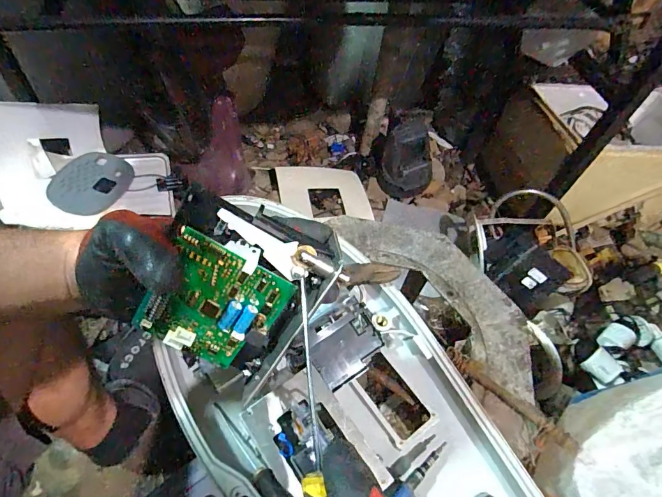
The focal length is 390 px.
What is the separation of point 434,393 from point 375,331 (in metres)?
0.10

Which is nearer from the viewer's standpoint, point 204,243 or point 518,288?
point 204,243

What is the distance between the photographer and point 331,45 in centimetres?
116.1

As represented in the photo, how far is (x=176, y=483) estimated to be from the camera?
2.224 feet

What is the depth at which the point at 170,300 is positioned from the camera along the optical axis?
0.23 m

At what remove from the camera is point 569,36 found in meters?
0.73

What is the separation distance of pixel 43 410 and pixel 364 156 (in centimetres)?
97.1

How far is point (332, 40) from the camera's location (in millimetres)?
1149

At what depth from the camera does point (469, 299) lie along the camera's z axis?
1.836 feet

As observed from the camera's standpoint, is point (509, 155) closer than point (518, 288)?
No

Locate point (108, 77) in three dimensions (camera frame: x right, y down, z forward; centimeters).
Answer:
(-49.0, -37.5, 82.4)

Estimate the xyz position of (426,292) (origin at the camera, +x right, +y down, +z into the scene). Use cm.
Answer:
(23.4, 11.0, 97.6)

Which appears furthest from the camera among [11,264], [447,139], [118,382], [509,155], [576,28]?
[447,139]

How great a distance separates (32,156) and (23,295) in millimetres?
759

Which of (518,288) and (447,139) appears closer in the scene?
(518,288)

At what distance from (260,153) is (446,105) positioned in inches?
23.97

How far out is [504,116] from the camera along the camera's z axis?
115.6cm

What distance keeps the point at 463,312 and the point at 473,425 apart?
0.511 feet

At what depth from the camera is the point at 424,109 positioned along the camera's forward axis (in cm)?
129.1

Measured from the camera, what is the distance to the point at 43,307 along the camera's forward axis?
0.27 m

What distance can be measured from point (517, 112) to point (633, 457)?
912mm

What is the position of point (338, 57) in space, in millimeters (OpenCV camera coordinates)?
(19, -591, 1202)

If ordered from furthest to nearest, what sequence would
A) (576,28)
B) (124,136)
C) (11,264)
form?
(124,136) > (576,28) > (11,264)
